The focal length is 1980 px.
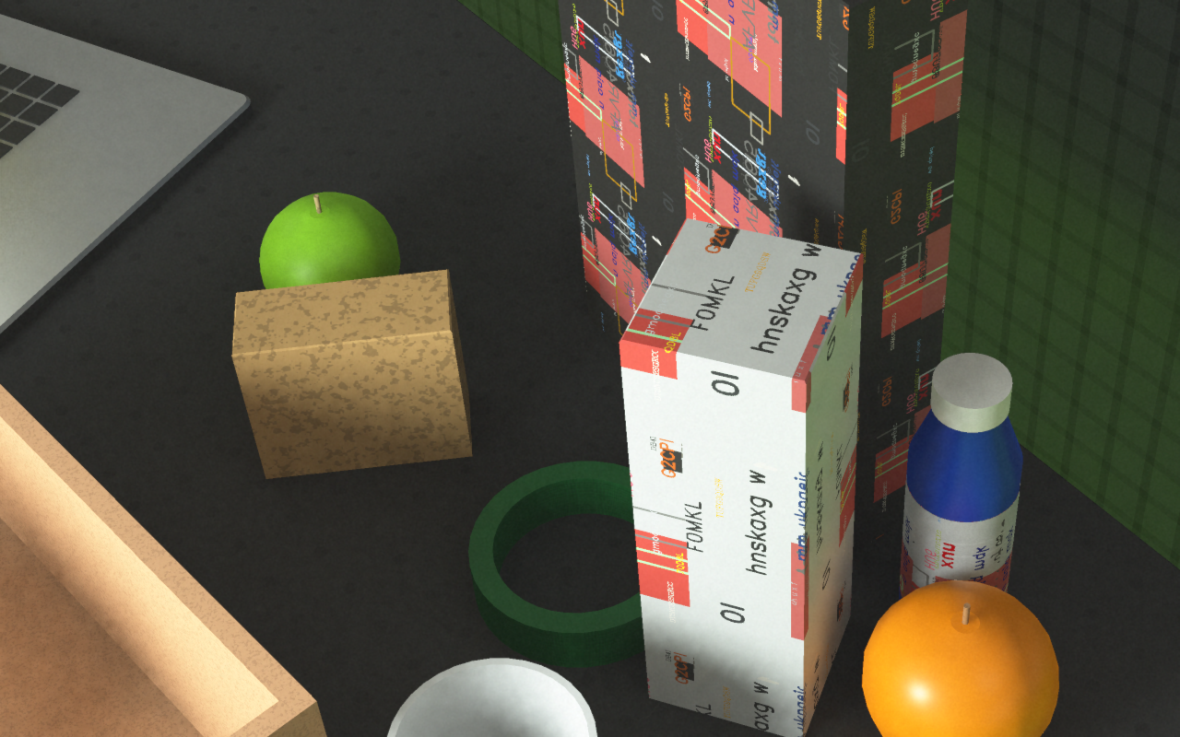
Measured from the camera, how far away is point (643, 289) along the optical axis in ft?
3.01

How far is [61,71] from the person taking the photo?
1.16 meters

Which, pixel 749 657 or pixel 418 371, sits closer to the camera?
pixel 749 657

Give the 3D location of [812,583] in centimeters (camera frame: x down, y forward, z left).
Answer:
(8.2, 75.1, -8.5)

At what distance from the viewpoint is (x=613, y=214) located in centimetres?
91.0

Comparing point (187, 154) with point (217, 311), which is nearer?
point (217, 311)

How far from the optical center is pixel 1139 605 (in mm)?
845

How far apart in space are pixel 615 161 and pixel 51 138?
39.2cm

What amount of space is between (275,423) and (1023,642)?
0.35 m

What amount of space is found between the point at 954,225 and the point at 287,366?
40.0cm

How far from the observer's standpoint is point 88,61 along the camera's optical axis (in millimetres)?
1164

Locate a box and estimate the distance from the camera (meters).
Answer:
(744, 470), 0.703 meters

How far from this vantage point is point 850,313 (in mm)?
706

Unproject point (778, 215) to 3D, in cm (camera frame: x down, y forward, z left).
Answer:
(-6.0, 77.3, -7.4)

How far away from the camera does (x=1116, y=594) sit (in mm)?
850

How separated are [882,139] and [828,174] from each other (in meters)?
0.02

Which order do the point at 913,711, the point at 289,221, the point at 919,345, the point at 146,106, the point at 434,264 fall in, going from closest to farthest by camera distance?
the point at 913,711
the point at 919,345
the point at 289,221
the point at 434,264
the point at 146,106

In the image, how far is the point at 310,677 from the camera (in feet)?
2.79
